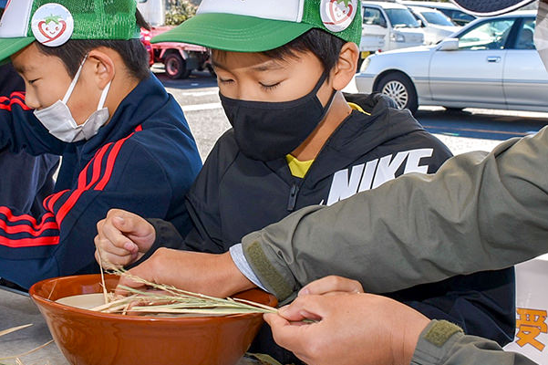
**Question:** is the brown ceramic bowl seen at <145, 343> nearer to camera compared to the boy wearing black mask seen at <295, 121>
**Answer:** yep

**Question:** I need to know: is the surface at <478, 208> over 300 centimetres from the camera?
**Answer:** nope

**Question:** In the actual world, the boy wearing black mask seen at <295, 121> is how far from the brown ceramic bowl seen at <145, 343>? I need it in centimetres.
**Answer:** 43.1 centimetres

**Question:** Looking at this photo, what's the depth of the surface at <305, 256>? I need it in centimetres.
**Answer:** 153.3 centimetres

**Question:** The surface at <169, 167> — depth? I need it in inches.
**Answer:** 71.7 inches

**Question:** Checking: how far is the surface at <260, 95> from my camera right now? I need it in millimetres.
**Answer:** 1707 millimetres

